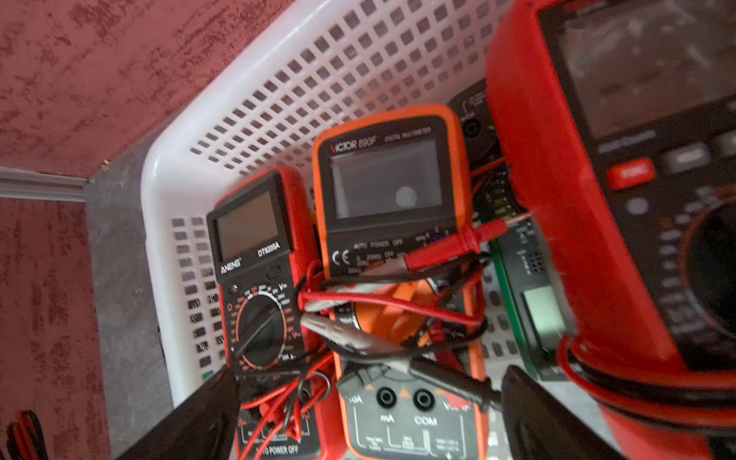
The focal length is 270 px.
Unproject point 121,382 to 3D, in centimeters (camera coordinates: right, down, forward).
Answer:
(-40.4, 23.3, 44.2)

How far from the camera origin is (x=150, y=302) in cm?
40.3

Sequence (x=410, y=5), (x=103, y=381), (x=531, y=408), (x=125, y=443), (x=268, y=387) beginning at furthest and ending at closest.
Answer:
(x=103, y=381), (x=125, y=443), (x=268, y=387), (x=410, y=5), (x=531, y=408)

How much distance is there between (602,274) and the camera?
90 millimetres

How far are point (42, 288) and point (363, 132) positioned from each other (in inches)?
26.64

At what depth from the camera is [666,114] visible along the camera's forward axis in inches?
3.28

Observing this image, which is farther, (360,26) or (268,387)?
(268,387)

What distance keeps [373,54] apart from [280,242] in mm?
126

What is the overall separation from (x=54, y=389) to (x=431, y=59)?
735 mm

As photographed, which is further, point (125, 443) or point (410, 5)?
point (125, 443)

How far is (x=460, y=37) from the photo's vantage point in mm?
158

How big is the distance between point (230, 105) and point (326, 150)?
0.08m

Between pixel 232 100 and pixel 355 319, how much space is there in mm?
150

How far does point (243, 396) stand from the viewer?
18.2 cm

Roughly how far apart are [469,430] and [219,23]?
39.7 cm

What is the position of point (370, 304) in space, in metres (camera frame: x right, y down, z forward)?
(0.001, 0.035, 0.137)

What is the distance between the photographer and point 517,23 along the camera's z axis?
0.10 meters

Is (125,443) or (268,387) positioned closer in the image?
(268,387)

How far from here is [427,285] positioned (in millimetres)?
125

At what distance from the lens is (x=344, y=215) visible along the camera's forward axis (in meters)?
0.14

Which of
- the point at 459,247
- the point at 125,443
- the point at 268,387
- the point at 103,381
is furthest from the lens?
the point at 103,381

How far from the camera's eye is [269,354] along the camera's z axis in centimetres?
18.2

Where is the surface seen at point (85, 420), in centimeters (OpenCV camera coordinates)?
(-50.7, 31.8, 48.5)
